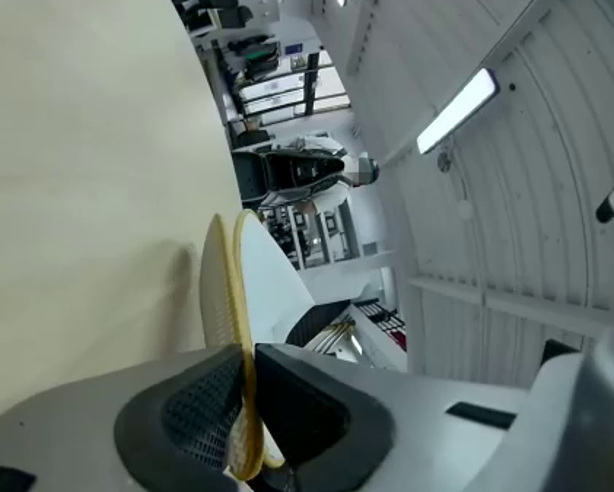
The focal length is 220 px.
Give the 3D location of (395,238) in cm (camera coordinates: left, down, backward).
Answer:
(-149.7, -11.4, -375.7)

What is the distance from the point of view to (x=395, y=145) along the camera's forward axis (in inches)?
122.33

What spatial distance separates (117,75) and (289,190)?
1131 mm

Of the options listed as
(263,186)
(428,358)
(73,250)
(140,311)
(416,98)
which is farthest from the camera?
(428,358)

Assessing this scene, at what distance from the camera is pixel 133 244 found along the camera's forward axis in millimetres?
167

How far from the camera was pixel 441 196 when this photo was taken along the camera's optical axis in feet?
9.087

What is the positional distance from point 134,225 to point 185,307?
0.129 metres

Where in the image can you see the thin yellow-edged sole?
(241, 332)

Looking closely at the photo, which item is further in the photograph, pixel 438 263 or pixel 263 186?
pixel 438 263

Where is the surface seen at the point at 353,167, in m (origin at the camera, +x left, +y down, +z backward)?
(-0.311, -0.498, -1.398)

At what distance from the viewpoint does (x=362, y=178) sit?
145.9cm

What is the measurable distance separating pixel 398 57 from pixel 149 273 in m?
3.663

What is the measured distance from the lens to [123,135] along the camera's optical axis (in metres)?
0.165

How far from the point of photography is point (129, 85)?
0.576 feet

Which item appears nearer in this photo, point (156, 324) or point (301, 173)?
point (156, 324)

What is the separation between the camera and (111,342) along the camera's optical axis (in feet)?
0.384

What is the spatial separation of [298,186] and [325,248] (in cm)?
203.1

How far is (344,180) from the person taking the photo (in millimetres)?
1399
